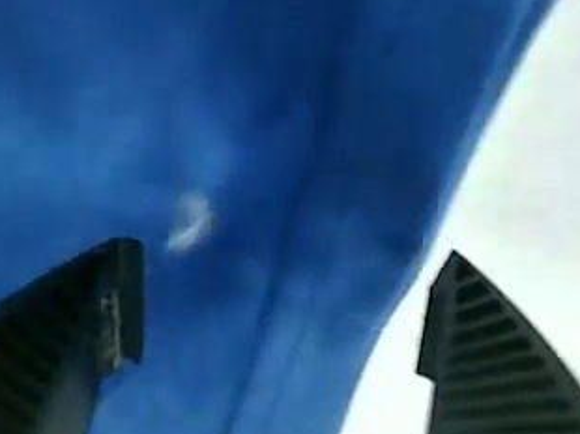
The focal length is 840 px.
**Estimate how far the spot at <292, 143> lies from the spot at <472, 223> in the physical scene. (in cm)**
~4.3 cm

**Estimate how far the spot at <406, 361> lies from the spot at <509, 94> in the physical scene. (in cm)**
~6.7 cm

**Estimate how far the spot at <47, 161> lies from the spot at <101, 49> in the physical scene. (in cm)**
~2.6 cm

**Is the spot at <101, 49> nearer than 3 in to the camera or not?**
no

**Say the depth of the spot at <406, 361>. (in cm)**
~19.6 cm

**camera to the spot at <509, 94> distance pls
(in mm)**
~159 mm

